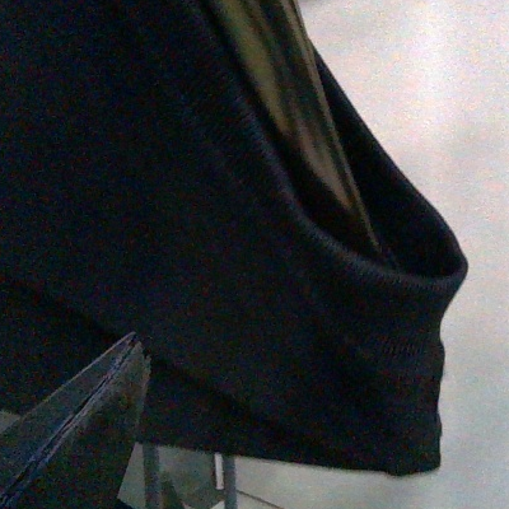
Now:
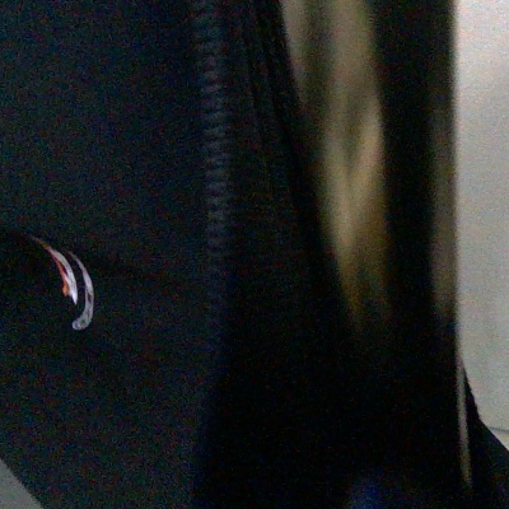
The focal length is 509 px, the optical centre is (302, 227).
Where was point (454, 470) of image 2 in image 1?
on the gripper
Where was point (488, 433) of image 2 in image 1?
on the gripper
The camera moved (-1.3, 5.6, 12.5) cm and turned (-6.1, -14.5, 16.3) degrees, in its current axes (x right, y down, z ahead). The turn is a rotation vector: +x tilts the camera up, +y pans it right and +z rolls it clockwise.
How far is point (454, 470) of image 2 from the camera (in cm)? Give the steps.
In image 1: it moves with the camera, so can't triangulate
Estimated depth ≈ 6.6 cm
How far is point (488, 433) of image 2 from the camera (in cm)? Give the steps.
In image 1: it moves with the camera, so can't triangulate
Estimated depth ≈ 6.9 cm
